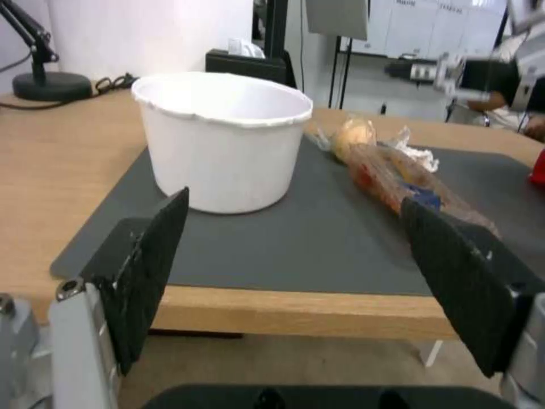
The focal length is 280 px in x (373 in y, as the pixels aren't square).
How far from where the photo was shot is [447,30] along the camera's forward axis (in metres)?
2.80

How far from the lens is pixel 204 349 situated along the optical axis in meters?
1.10

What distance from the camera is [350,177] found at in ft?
1.54

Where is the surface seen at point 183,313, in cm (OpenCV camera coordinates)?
(-7.9, 7.3, 24.5)

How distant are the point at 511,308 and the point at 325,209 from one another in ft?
1.03

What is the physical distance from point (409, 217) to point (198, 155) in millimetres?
225

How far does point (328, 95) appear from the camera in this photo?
10.112 ft

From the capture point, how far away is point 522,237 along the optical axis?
15.22 inches

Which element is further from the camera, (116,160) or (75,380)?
(116,160)

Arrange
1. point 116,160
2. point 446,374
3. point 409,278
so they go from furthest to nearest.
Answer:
point 446,374 → point 116,160 → point 409,278

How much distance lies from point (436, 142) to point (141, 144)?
0.70m

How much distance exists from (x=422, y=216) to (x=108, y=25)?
3.112 ft

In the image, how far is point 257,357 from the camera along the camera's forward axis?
3.607ft

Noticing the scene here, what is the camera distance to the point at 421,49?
9.228 feet

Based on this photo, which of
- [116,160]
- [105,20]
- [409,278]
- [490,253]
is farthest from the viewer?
[105,20]

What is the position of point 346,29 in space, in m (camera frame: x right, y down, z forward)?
(0.485, -0.855, 1.793)

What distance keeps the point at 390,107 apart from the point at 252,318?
3347mm

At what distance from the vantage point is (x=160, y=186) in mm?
341

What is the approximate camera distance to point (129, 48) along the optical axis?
0.81 metres

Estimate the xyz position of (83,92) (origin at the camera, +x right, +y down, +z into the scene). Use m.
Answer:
(-0.430, -0.192, 0.623)

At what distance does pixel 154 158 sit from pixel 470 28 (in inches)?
141.48

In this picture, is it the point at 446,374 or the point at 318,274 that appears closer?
the point at 318,274

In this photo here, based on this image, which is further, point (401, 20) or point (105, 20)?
point (401, 20)
